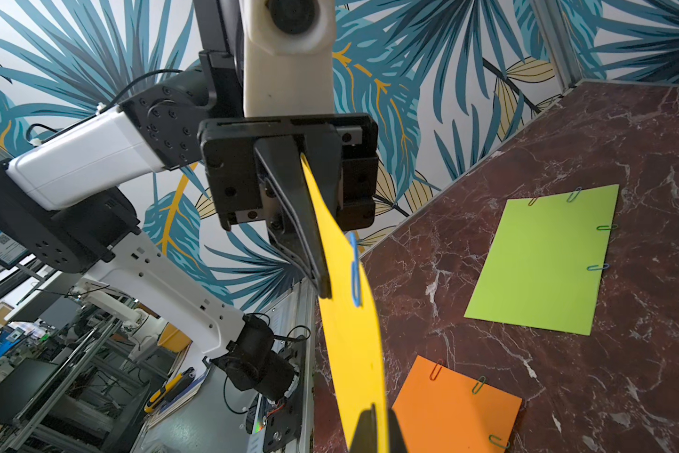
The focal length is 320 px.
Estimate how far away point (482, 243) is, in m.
0.508
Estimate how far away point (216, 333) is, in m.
0.455
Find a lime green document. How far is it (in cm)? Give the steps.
Position in the image: (538, 288)
Endpoints: (493, 241), (603, 263)
Size in the image = sqrt((603 - 493)^2 + (263 - 241)^2) = 112 px
Physical size ≈ 14.7 cm
Depth = focal length * physical size / size in the image = 320 * 14.7 / 112 = 42.0 cm
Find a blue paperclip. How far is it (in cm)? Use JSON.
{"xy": [355, 296], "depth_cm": 9.6}
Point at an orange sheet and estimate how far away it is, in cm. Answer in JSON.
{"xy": [450, 418], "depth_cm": 35.2}
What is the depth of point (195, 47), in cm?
58.6
